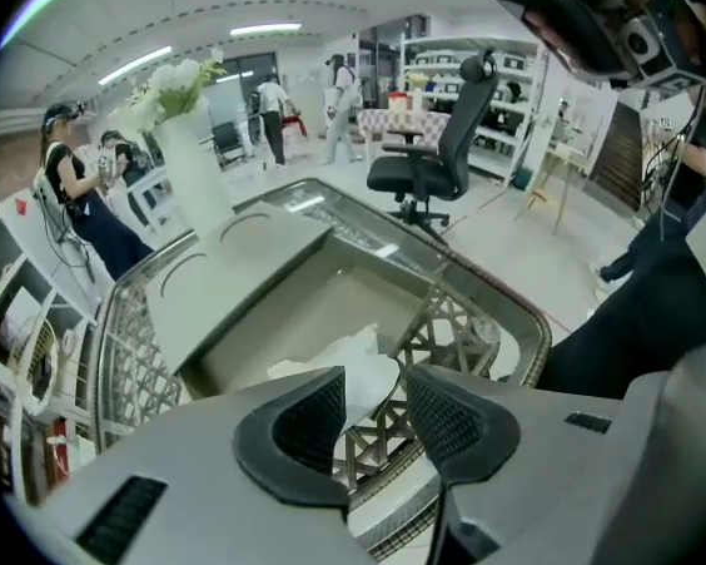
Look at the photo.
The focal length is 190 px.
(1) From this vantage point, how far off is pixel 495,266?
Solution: 108.9 centimetres
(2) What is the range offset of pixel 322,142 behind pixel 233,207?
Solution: 344.0 centimetres
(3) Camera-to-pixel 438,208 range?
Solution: 154.2 centimetres
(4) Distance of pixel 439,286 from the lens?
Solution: 24.1 centimetres
